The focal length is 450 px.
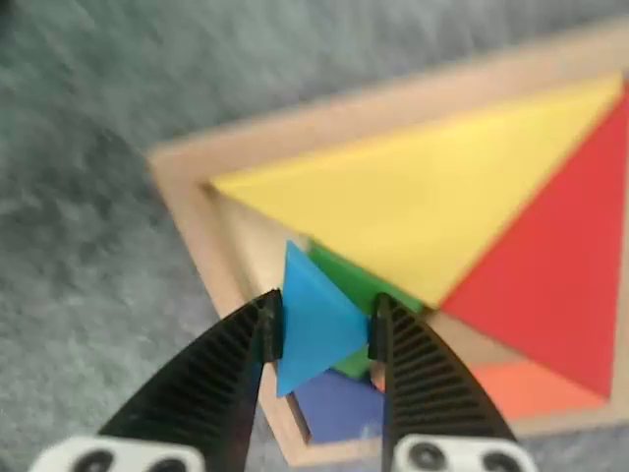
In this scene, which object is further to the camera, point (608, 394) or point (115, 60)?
point (608, 394)

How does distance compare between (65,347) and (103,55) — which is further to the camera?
(65,347)

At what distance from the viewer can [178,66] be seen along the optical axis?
107 millimetres

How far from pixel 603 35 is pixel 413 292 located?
7.4 centimetres

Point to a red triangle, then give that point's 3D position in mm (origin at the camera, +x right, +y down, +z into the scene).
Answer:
[531,285], at (60, 15, 122)

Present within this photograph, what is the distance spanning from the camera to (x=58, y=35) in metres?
0.105

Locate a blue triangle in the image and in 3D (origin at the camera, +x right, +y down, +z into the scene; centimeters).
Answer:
(316, 335), at (0.2, 2.7, 11.4)

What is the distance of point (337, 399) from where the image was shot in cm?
14.4

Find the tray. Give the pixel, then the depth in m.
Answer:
(373, 103), 0.102 m

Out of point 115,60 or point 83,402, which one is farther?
point 83,402

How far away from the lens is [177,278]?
0.444 ft

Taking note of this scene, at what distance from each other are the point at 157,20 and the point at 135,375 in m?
0.114

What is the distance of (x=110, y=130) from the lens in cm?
11.5

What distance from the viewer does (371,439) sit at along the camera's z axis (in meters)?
0.154

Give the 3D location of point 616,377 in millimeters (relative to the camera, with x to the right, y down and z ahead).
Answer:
(94, 45, 136)

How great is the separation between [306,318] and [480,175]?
0.055 metres

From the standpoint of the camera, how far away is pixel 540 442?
6.46 inches

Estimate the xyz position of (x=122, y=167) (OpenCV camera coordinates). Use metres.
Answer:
(-0.050, -0.017, 0.119)

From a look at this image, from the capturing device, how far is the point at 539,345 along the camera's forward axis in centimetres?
13.1

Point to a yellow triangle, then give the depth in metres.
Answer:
[423,210], 0.113 metres

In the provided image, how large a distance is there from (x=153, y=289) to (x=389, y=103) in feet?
0.291
